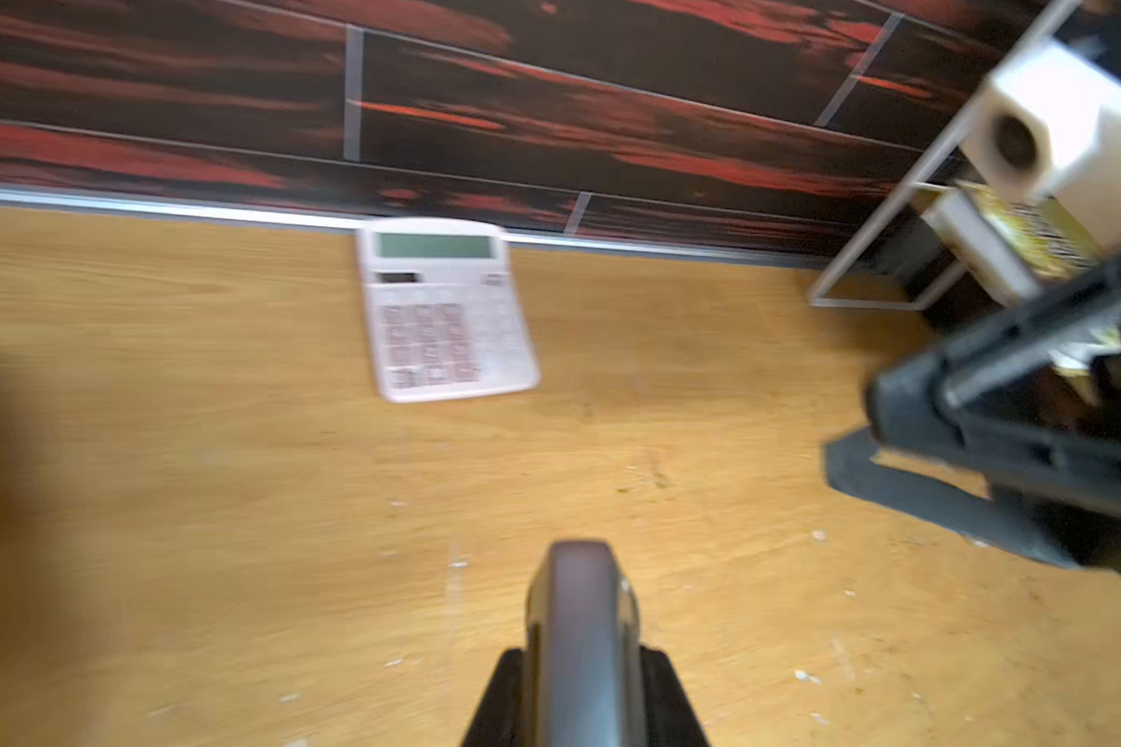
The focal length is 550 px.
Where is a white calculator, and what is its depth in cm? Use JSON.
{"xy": [442, 310], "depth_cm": 42.9}
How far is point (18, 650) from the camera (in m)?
0.252
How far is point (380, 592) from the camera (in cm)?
31.7
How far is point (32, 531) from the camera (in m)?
0.280
